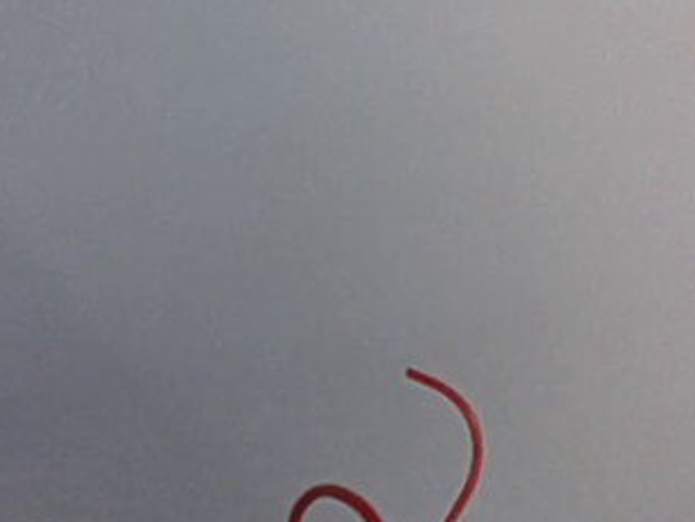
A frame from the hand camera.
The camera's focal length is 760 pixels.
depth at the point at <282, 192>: 0.462 m
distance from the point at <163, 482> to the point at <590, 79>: 0.403 m
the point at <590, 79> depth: 0.460 m
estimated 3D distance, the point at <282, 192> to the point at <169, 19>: 0.125 m
